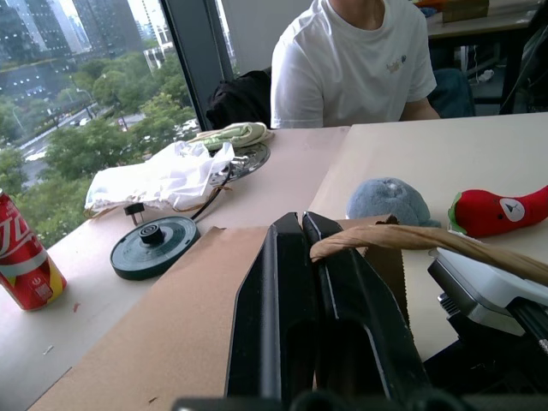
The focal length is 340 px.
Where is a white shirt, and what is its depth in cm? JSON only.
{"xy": [356, 61], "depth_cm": 78.2}
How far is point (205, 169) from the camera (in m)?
0.547
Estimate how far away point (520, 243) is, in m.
0.326
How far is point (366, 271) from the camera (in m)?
0.066
